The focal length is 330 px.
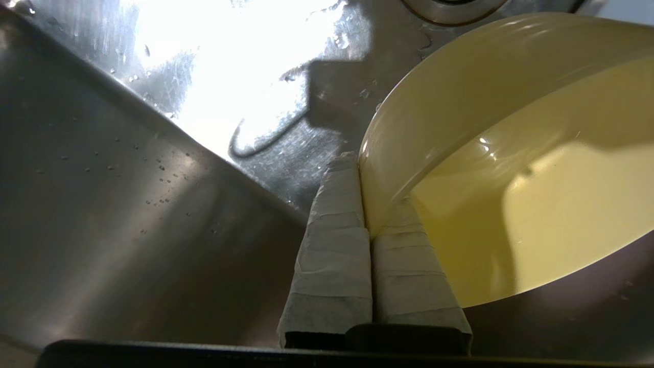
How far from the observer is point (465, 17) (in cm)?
26.5

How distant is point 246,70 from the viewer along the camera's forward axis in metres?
0.280

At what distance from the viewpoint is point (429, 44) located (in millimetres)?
278
